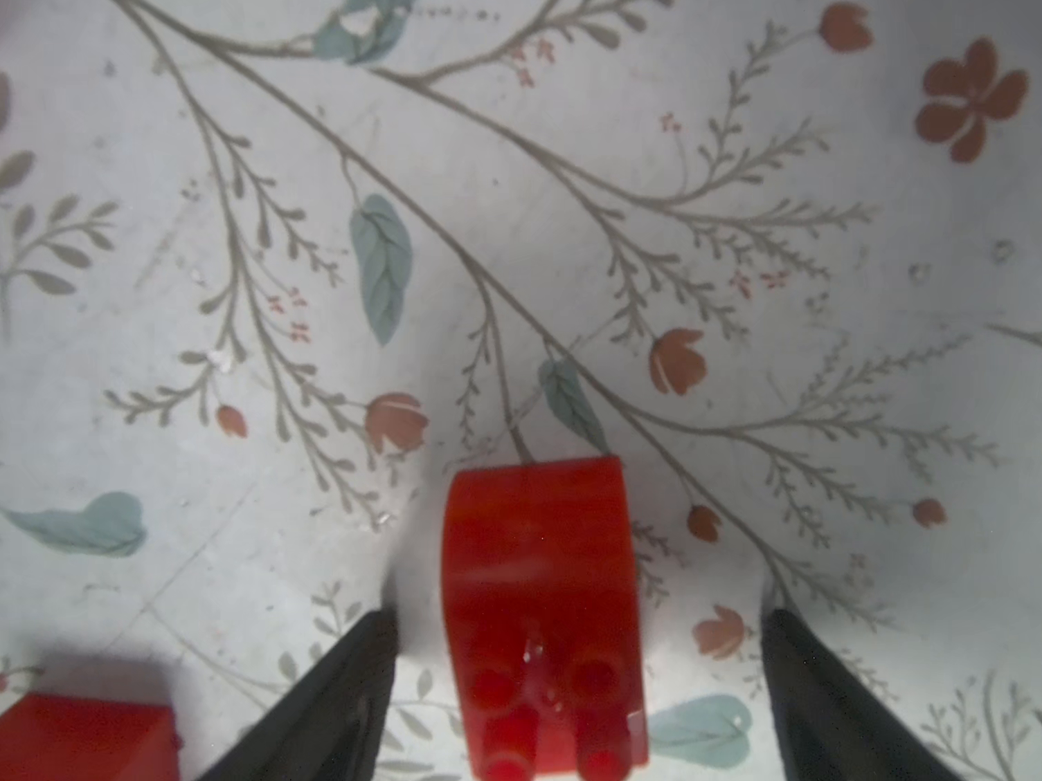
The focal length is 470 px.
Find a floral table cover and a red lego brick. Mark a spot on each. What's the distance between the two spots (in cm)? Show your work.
Floral table cover: at (799, 230), depth ≈ 8.0 cm
Red lego brick: at (536, 548), depth ≈ 7.6 cm
Gap in the image plane ≈ 6.7 cm
Depth gap = 8.0 − 7.6 = 0.4 cm
Total distance = √(gap in the image plane² + depth gap²) = √(6.7² + 0.4²) = 6.7 cm
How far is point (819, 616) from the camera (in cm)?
9.7
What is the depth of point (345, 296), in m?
0.082
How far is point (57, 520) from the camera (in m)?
0.092
